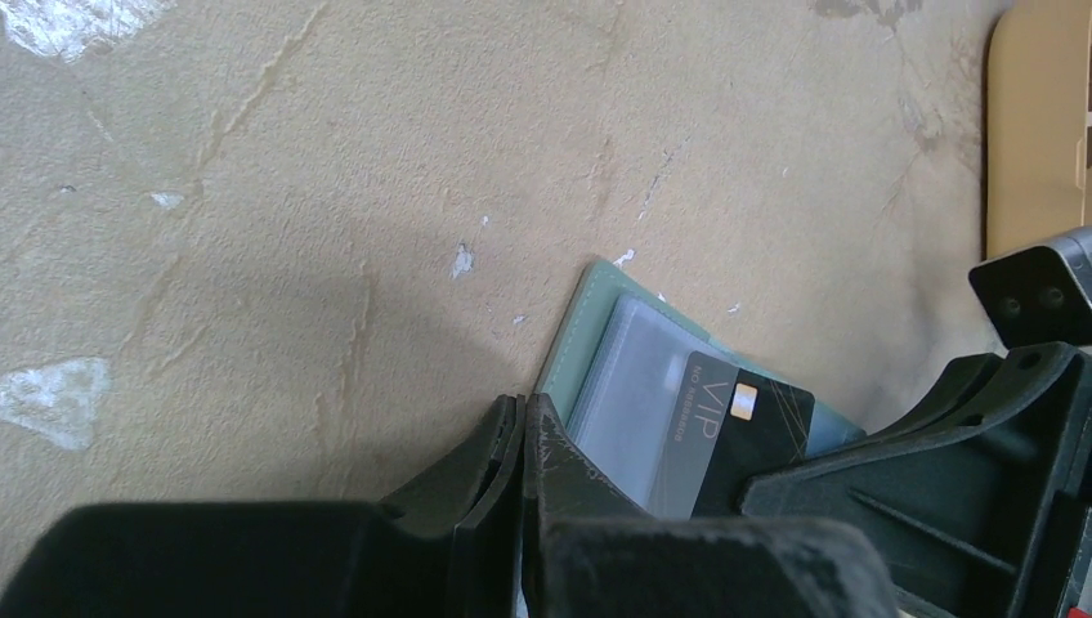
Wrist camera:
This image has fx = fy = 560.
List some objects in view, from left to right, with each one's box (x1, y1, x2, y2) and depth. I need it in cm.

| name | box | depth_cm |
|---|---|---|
| black VIP card | [649, 351, 814, 519] | 18.2 |
| tan plastic bin | [986, 0, 1092, 258] | 28.0 |

